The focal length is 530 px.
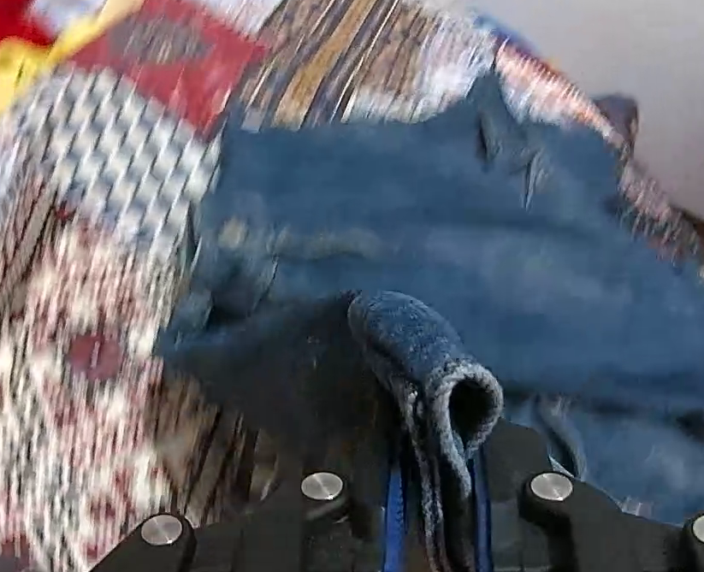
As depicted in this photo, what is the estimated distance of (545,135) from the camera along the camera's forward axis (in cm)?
47.2

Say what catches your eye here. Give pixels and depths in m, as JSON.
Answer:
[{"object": "blue denim jacket", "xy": [480, 231], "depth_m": 0.378}, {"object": "patchwork bedspread", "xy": [34, 316], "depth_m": 0.276}]

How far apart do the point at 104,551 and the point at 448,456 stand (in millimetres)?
226

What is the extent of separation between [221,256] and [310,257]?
54 millimetres

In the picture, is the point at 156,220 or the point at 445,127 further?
the point at 445,127

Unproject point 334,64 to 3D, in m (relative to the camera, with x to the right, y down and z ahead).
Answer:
(-0.023, -0.223, 0.500)

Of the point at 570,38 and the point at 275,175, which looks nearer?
the point at 275,175

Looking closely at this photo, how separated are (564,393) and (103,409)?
0.939 ft

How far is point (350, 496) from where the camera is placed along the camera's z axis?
0.256 feet

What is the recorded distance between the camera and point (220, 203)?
347 mm

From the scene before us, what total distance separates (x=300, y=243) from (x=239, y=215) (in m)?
0.05

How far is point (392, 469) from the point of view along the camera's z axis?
0.277 ft

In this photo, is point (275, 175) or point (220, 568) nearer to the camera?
point (220, 568)

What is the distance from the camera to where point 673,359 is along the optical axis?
36.7 centimetres

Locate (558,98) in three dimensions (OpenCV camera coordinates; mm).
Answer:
(305, -283, 712)

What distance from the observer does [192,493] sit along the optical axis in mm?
261

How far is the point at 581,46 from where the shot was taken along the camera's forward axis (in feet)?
4.88

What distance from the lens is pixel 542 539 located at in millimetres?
68
